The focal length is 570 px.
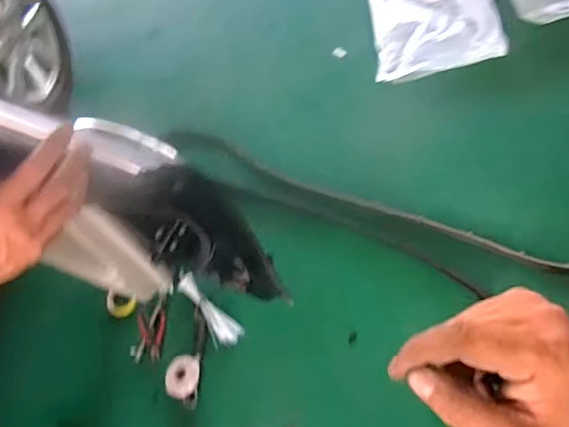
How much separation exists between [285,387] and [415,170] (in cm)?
71.0

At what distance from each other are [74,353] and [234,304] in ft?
1.612

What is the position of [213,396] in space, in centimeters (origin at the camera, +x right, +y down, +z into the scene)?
(-18.7, 48.5, 150.8)

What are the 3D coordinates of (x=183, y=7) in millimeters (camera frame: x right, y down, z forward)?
(-388, -790, 2175)

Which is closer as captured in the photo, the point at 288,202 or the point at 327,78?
the point at 288,202

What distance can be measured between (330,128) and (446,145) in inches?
14.15

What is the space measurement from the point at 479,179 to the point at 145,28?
1.343 m

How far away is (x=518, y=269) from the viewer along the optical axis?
4.732ft

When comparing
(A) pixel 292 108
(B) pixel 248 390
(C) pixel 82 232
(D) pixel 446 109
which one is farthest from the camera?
(A) pixel 292 108

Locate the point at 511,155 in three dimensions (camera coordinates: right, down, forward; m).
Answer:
(0.627, -0.160, 1.593)

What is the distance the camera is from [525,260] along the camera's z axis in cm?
146.2

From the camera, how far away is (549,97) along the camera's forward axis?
5.245 feet

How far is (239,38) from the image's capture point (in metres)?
2.190

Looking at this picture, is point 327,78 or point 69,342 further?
point 327,78

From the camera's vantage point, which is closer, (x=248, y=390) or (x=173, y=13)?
(x=248, y=390)

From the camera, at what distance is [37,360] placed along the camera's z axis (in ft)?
5.170

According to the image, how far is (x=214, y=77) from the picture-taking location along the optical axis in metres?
2.054

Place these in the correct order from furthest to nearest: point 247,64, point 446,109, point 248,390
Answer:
point 247,64 > point 446,109 > point 248,390

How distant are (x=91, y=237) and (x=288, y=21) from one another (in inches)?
61.00

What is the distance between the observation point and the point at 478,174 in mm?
1619

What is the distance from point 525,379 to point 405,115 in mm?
1464

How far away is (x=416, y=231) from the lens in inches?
61.27

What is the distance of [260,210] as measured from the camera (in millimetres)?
1683
